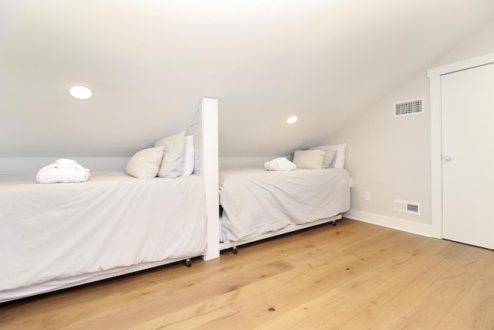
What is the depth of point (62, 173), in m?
1.649
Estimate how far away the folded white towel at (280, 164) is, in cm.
284.4
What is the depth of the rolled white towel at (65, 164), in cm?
170.9
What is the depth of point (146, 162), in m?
2.051
